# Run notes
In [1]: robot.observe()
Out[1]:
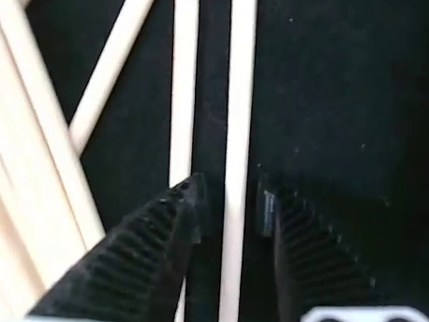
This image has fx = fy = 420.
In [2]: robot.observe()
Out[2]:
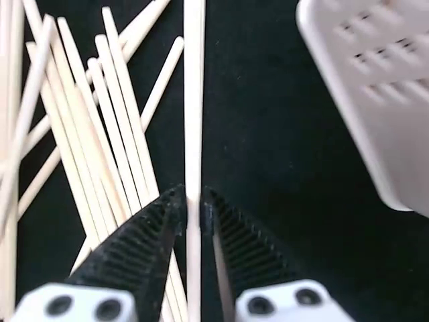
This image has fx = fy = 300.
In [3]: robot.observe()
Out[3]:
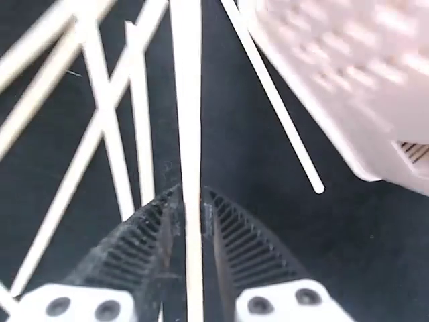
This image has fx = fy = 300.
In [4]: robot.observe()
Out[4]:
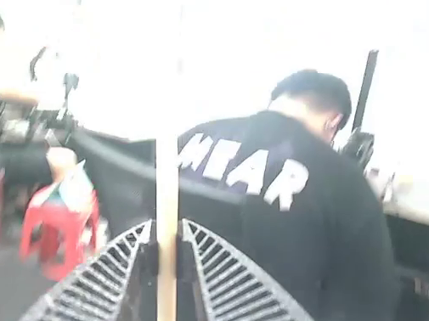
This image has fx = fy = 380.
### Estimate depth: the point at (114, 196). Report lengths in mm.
754mm

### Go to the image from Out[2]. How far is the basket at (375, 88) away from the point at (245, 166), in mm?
77mm

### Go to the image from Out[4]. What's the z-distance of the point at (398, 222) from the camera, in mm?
1496mm

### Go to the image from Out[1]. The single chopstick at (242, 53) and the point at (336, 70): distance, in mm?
25mm

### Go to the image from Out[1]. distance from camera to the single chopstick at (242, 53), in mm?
108mm

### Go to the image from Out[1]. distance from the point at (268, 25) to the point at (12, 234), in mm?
92mm

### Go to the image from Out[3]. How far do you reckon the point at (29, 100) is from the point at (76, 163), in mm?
42mm

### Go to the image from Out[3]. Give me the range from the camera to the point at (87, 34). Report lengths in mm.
165mm

